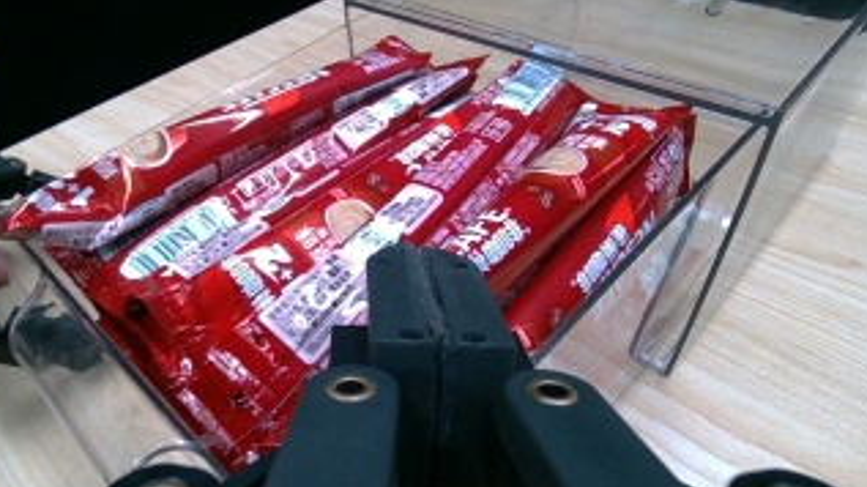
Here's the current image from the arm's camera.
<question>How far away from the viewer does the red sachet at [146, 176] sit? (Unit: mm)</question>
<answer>160 mm</answer>
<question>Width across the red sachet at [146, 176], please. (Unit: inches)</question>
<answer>0.8 in</answer>
